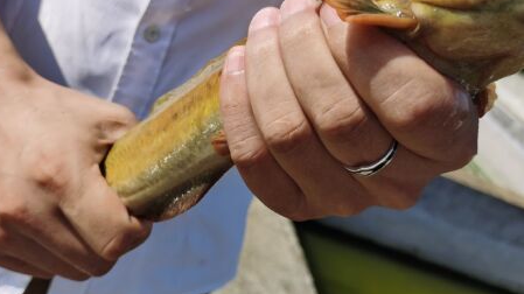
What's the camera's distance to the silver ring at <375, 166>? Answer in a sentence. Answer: The camera is separated from the silver ring at <375, 166> by 382 millimetres.
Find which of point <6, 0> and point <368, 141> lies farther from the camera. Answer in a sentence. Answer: Of point <6, 0> and point <368, 141>, the one sitting further away is point <6, 0>.
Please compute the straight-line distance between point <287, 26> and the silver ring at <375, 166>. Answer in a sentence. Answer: Point <287, 26> and the silver ring at <375, 166> sit about 63 millimetres from each other.
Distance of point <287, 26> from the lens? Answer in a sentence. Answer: The camera depth at point <287, 26> is 373 millimetres.
